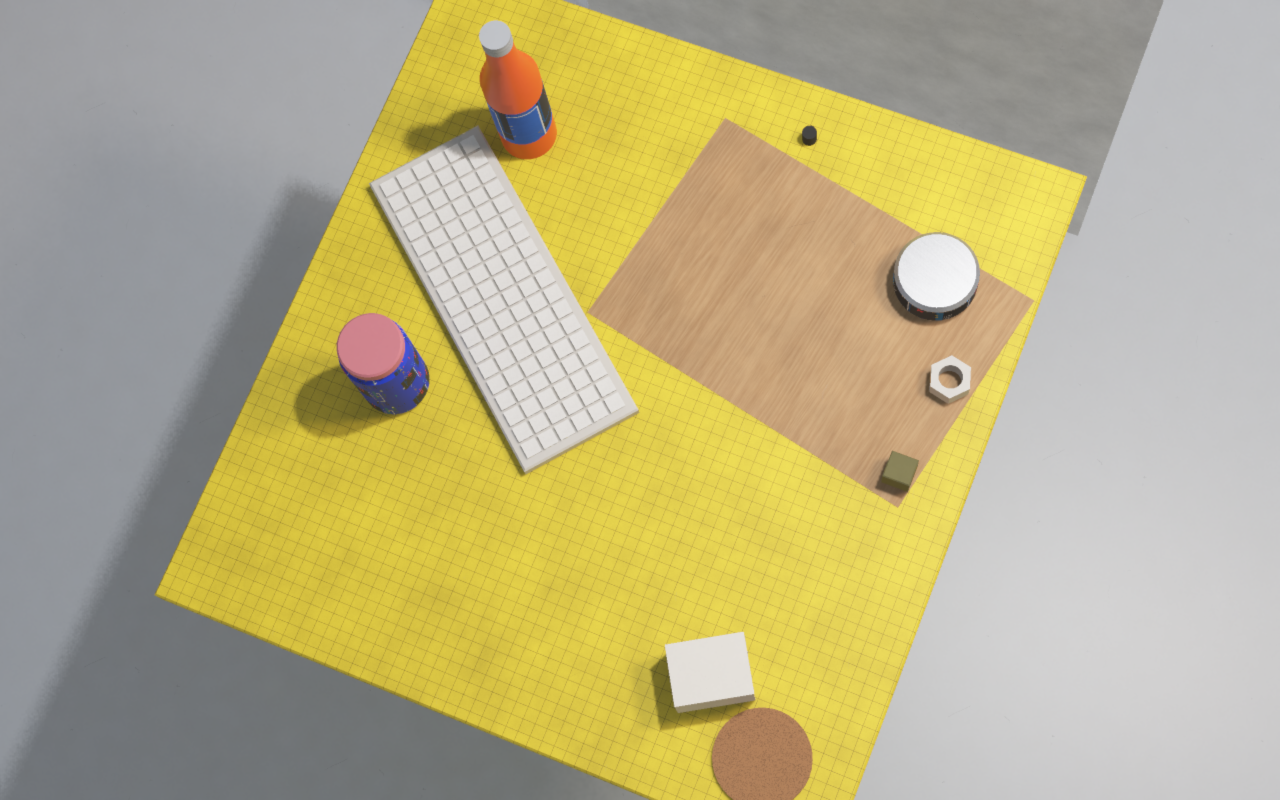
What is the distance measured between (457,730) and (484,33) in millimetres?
1177

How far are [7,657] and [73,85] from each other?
0.883 metres

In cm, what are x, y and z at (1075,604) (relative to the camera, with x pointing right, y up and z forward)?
(59.5, -27.9, 269.6)

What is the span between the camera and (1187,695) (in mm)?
2651

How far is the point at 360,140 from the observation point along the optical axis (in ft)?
9.762

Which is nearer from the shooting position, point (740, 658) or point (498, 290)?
point (740, 658)

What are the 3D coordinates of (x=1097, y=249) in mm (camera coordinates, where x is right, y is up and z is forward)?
(656, 216, 2831)

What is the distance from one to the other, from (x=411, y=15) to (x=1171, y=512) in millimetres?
1348

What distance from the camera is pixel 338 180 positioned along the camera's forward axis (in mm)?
2961

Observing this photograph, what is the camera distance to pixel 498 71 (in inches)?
75.01

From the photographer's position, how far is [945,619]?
2.706 metres

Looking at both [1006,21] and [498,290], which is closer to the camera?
[498,290]

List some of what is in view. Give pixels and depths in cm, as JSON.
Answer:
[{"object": "cube", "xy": [900, 471], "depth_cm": 192.4}, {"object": "can", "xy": [936, 276], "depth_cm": 196.7}]

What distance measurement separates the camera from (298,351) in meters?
2.041

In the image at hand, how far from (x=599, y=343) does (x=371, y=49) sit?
1.180 meters

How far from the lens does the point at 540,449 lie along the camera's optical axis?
1972mm

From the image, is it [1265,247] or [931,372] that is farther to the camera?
[1265,247]

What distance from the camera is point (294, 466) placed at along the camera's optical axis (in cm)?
200.7
